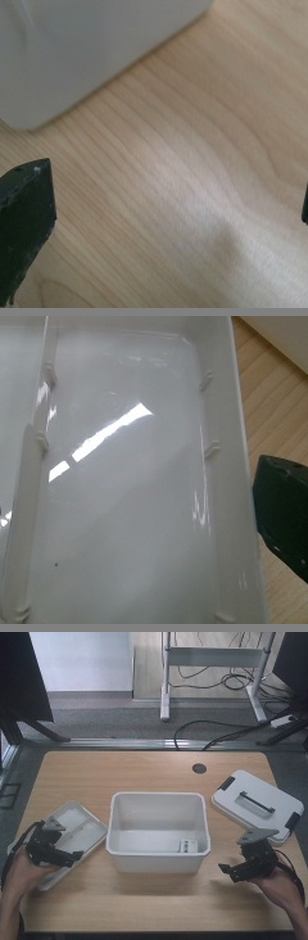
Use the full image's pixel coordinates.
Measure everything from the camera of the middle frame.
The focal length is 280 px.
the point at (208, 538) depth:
12 centimeters
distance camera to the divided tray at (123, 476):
13 centimeters
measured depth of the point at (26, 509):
11 centimeters
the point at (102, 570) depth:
11 centimeters
